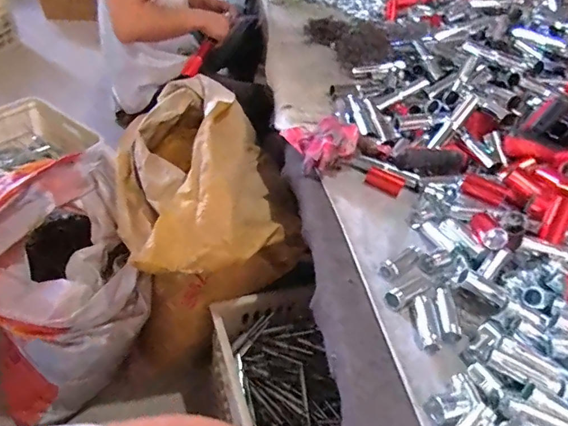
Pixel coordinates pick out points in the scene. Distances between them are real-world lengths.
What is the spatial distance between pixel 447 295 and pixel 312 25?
942mm

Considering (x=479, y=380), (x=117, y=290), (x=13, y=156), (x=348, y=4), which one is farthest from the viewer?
(x=348, y=4)

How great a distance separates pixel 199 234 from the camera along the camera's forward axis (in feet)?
2.336

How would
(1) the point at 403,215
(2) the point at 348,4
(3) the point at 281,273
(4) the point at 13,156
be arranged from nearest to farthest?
(1) the point at 403,215 → (3) the point at 281,273 → (4) the point at 13,156 → (2) the point at 348,4

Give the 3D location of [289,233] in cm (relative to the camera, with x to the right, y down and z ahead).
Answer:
(0.8, 4.2, 85.1)

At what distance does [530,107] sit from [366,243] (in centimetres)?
46.5

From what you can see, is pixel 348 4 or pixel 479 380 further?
pixel 348 4

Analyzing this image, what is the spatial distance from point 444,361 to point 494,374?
53 millimetres

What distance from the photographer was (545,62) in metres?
0.929

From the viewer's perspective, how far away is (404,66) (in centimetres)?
110.2

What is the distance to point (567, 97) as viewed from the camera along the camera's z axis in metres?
0.795

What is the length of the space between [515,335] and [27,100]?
1.395m

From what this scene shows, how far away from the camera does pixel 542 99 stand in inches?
33.74

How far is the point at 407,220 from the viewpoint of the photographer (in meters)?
0.715

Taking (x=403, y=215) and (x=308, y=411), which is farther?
(x=308, y=411)

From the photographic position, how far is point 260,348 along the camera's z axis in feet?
3.095

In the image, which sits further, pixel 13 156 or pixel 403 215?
pixel 13 156

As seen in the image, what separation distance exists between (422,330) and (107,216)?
0.770 metres

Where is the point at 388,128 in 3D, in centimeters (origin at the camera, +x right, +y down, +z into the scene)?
(20.7, -16.9, 89.8)

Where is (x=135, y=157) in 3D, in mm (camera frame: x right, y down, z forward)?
(-298, -110, 838)

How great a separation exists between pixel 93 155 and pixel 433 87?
0.771m

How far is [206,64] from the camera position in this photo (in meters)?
1.640

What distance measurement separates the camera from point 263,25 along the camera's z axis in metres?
1.314
